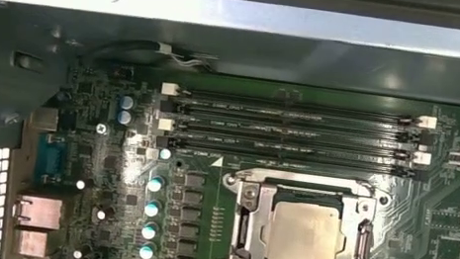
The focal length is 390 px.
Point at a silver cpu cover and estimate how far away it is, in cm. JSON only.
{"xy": [312, 238], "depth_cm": 23.2}
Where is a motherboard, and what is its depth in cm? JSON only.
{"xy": [388, 207], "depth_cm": 23.9}
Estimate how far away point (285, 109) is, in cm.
23.7
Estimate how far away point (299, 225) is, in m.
0.232
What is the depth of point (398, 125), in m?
0.235
